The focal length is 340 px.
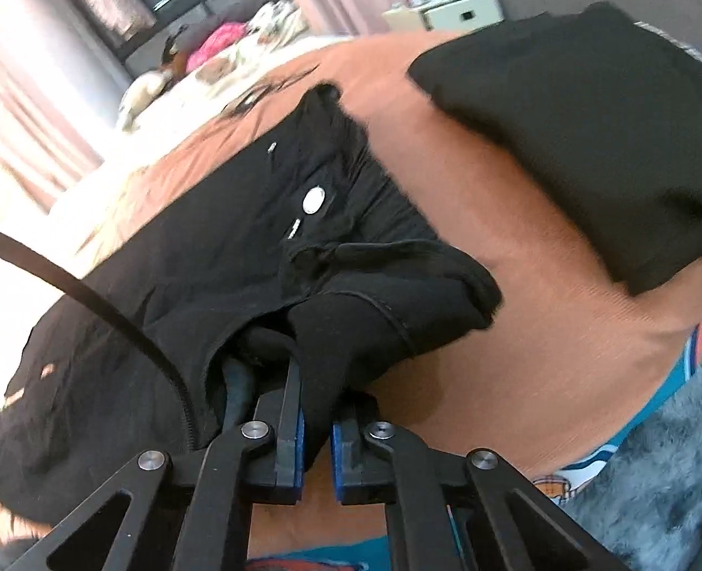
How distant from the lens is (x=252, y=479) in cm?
6.5

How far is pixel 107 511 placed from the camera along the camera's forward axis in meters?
0.04

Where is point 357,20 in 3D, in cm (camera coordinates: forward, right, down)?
(131.0, 7.5, -132.4)

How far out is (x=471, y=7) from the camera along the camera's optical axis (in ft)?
3.54

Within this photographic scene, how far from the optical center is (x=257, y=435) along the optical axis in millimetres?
75

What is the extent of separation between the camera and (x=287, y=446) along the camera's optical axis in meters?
0.08

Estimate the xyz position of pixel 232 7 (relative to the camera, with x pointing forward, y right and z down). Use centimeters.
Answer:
(175.9, -81.7, -207.9)

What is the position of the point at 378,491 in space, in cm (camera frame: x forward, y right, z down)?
(6.9, 0.8, 4.8)

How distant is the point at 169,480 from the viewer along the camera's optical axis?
0.06 metres

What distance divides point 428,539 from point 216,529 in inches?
1.52

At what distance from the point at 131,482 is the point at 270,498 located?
0.03 m

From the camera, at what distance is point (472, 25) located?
113.1 centimetres

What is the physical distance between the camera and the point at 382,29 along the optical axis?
136.5cm

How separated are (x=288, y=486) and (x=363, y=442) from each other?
0.02m

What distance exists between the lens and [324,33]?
1.41m
